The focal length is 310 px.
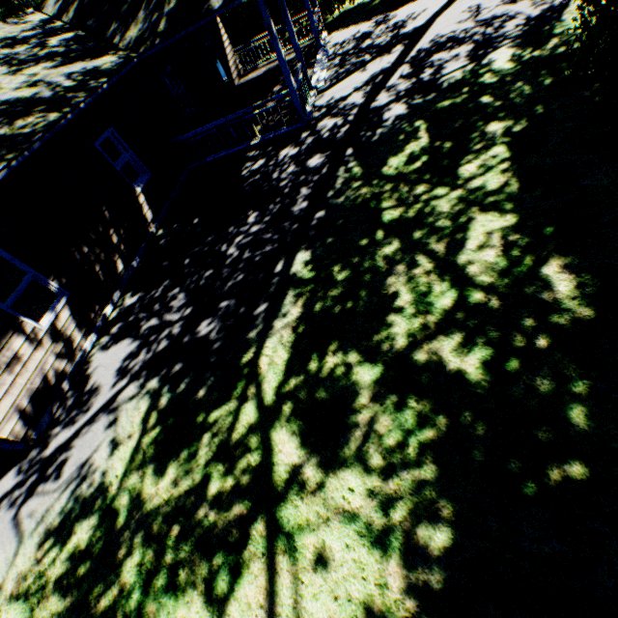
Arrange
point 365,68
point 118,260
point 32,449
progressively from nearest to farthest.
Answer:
1. point 32,449
2. point 118,260
3. point 365,68

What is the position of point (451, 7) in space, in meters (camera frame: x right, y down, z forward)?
(5.49, -11.63, 11.91)

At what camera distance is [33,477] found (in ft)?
19.2

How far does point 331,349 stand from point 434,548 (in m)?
2.76

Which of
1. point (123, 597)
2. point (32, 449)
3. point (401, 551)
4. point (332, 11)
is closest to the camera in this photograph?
point (401, 551)

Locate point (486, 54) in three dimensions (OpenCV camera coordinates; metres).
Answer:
(5.03, -7.22, 8.77)

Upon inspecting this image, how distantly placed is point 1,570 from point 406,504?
6492 mm

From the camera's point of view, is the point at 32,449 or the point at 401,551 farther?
the point at 32,449

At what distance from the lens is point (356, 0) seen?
17453mm

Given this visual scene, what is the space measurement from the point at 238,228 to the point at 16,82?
639cm

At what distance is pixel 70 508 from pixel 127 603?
207 cm

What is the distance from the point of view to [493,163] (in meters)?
6.12

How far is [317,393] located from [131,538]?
336cm

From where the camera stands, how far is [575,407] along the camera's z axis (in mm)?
3430

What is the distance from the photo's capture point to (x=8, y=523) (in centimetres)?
543

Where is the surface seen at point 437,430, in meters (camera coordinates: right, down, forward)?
(1.59, 1.49, 3.80)

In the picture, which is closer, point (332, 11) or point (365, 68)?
point (365, 68)

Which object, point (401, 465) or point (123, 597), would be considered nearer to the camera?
point (401, 465)

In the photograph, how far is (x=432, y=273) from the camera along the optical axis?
5160 millimetres

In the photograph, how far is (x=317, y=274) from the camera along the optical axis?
6.16 m

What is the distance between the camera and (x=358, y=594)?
10.5ft

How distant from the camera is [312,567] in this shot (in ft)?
11.4

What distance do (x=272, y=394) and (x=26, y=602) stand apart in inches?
180
